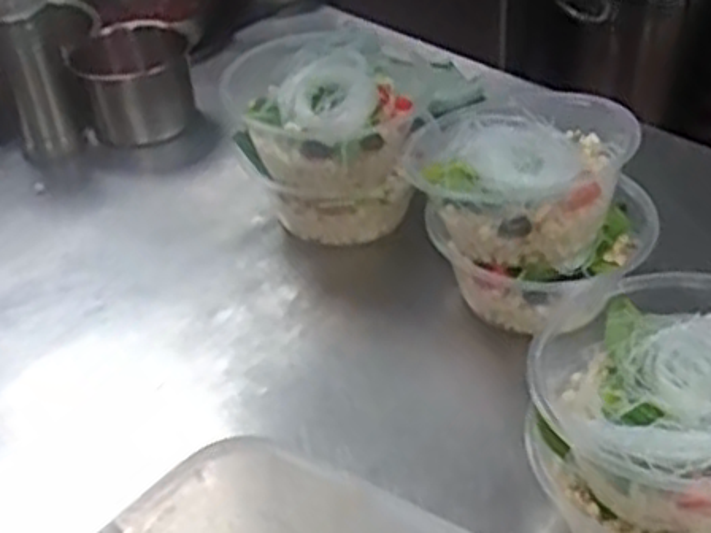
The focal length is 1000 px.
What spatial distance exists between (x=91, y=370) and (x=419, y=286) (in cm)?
27.4

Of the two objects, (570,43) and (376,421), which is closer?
(376,421)

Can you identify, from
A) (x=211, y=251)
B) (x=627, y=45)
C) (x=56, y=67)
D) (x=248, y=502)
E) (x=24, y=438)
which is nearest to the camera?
(x=248, y=502)

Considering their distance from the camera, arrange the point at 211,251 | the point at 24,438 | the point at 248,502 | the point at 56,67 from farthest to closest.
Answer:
1. the point at 56,67
2. the point at 211,251
3. the point at 24,438
4. the point at 248,502

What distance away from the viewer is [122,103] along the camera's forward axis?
940 mm

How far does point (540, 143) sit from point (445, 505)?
26.3cm

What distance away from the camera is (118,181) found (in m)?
0.929

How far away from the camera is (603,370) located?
0.561 m

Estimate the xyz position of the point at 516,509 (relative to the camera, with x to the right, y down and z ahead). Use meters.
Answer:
(0.104, 0.157, 0.646)

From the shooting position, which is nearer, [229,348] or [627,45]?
[229,348]

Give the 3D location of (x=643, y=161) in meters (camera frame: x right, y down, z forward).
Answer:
(0.290, -0.106, 1.006)

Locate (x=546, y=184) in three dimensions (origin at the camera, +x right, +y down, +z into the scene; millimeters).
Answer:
(128, -55, 673)

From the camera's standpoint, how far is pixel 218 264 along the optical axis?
0.821m

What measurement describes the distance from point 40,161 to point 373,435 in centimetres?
45.1

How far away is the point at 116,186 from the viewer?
92.6 cm

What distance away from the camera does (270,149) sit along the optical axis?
31.00 inches

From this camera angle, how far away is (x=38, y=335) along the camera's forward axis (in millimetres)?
759

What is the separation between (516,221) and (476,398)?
127mm

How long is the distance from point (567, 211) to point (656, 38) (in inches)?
49.73

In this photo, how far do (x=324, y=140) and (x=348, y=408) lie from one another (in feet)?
0.657

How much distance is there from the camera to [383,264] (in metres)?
0.871

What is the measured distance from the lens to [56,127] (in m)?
0.969
